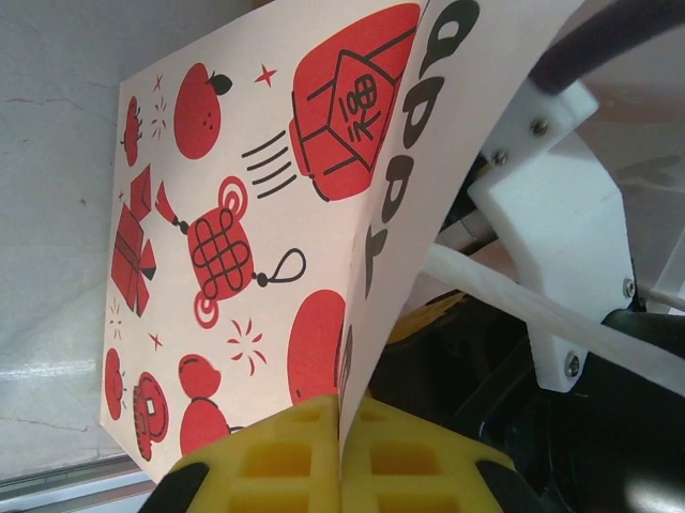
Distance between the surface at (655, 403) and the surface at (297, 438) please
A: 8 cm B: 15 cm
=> A
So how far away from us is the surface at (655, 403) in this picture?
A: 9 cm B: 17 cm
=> A
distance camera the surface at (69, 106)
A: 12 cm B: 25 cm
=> B
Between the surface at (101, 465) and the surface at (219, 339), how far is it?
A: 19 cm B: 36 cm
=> A
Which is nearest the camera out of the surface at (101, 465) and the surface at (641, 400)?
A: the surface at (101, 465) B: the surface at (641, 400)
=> B
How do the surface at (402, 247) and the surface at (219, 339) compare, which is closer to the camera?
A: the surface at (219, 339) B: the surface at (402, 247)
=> B
